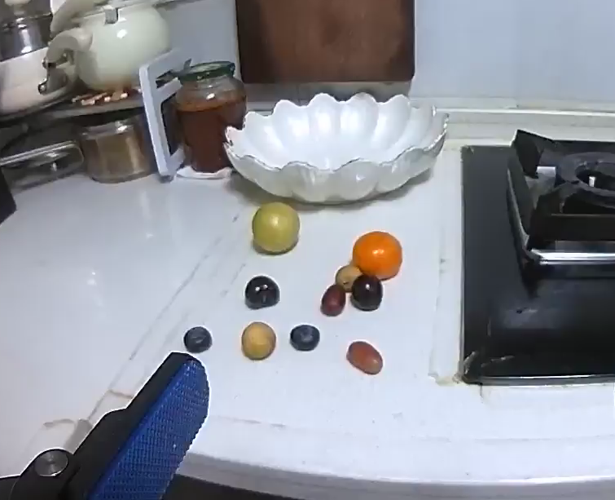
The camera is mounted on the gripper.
the surface at (151, 434) camera distance ... 3.5 in
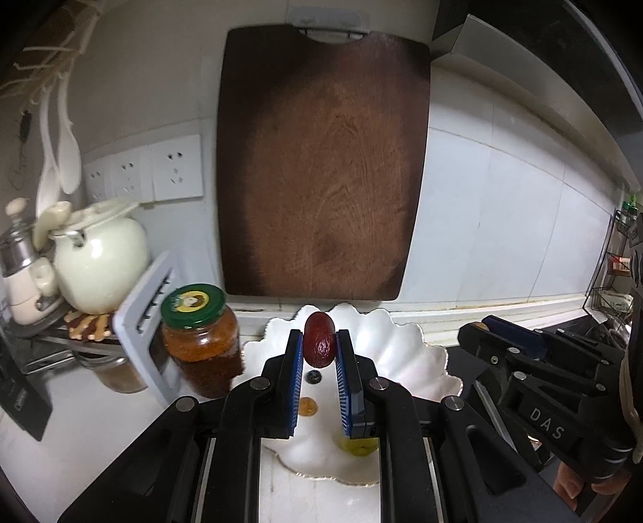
the surface at (133, 187) camera distance ... 11.3 in
